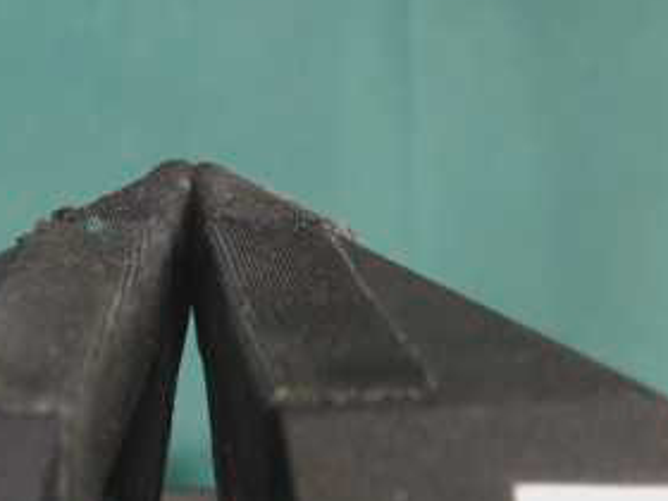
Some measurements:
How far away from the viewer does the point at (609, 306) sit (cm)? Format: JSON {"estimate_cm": 48.4}
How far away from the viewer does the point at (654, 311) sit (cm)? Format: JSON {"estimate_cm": 48.6}
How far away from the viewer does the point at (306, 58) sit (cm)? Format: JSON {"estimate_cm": 47.1}
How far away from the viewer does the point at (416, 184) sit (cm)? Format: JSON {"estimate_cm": 47.6}
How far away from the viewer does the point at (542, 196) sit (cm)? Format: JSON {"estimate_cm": 48.2}
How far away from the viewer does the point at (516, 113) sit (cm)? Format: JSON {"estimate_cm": 48.2}
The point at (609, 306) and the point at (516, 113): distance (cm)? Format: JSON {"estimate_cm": 6.6}
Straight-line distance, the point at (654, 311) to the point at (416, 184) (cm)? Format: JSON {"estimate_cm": 8.4}
